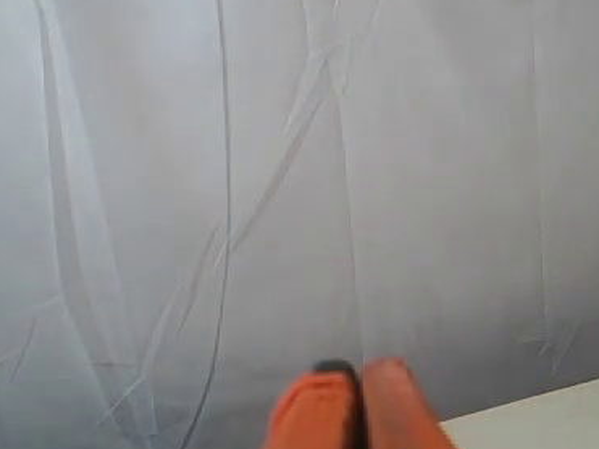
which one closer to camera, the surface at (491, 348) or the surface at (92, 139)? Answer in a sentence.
The surface at (92, 139) is nearer.
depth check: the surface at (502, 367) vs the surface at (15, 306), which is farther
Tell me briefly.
Looks like the surface at (502, 367).
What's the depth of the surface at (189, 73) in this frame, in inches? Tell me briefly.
Approximately 32.1 in.
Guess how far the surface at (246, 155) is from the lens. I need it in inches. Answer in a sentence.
The camera is 33.7 in from the surface at (246, 155).
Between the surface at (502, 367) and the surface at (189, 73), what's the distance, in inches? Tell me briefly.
Just about 21.7 in.
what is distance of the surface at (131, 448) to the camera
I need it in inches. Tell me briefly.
Depth: 35.8 in.
